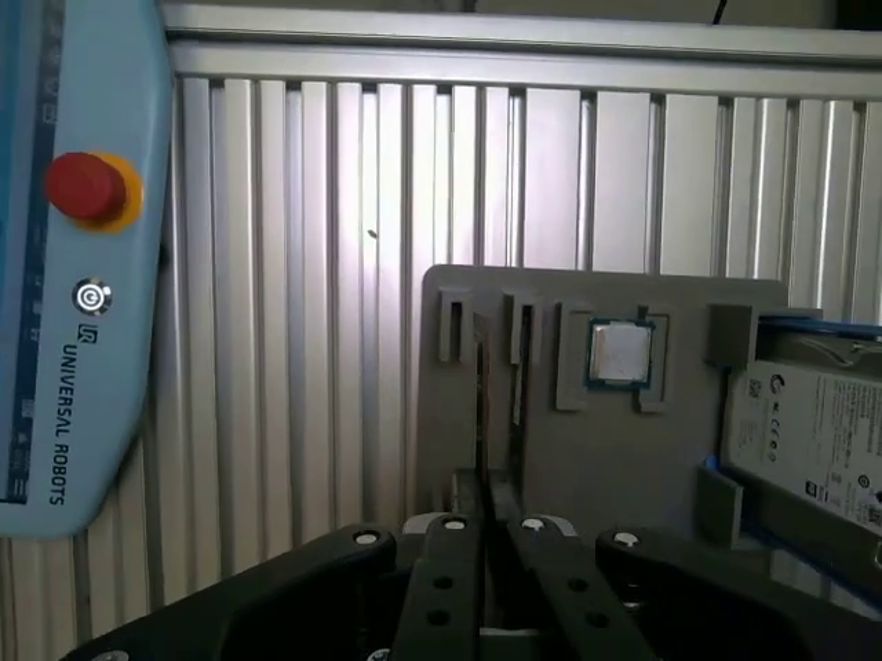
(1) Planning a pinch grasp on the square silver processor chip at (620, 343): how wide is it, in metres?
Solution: Somewhere near 0.032 m.
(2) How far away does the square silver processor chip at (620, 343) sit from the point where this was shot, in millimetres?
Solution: Estimated at 286 mm.
